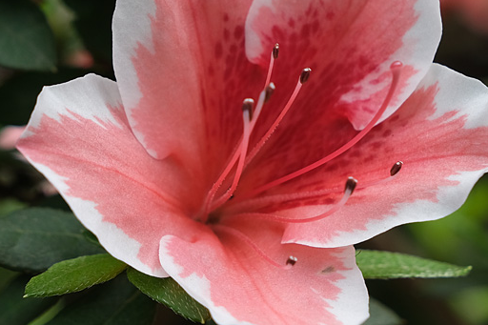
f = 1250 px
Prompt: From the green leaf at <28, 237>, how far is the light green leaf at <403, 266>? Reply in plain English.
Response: About 2.1 in apart.

